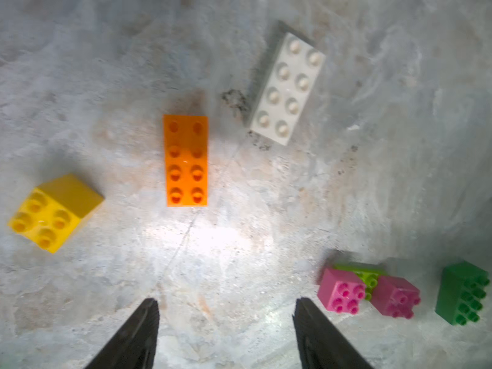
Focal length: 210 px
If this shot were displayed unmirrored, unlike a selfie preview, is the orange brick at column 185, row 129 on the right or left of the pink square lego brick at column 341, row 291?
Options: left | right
left
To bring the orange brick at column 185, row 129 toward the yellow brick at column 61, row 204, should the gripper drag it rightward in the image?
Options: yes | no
no
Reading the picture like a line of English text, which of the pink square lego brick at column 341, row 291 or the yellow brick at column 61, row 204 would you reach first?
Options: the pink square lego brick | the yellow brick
the yellow brick
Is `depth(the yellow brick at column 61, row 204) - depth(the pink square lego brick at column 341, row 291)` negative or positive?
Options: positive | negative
negative
